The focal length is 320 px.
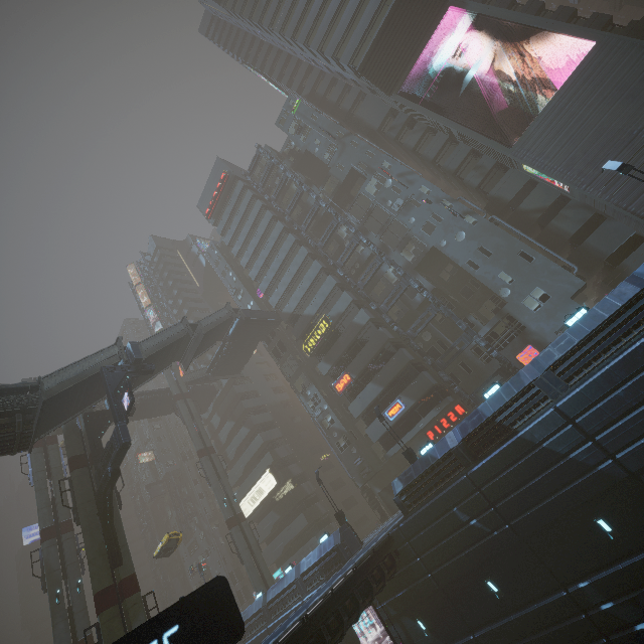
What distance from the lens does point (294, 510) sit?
43.8m

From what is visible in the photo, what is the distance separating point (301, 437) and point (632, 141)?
160 ft

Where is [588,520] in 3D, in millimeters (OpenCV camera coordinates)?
(12153, 9075, 14703)

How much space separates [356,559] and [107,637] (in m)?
14.3

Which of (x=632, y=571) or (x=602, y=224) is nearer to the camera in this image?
(x=632, y=571)

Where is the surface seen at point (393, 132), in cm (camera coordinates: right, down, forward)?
(835, -2202, 3738)

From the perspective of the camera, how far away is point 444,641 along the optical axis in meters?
18.5

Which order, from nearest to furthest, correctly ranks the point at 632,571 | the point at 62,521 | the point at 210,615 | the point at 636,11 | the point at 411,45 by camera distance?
1. the point at 210,615
2. the point at 632,571
3. the point at 62,521
4. the point at 411,45
5. the point at 636,11

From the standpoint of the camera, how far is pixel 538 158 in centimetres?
2564

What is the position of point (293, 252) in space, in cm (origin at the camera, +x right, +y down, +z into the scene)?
(-368, -898, 4134)

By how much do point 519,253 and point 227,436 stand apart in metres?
47.1

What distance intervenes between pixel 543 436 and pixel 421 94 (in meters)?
52.9

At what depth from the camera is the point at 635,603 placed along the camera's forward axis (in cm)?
1349

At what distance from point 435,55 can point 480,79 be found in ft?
24.4

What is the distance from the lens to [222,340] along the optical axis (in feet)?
135

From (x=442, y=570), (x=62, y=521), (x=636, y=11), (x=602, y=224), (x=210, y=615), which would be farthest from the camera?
(x=636, y=11)

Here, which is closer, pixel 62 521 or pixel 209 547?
pixel 62 521

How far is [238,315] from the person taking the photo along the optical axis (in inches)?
1544

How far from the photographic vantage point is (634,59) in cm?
2227

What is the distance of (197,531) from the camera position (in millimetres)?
61406

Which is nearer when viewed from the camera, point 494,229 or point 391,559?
point 391,559

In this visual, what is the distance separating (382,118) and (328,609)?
44912mm

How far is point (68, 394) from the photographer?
72.3ft
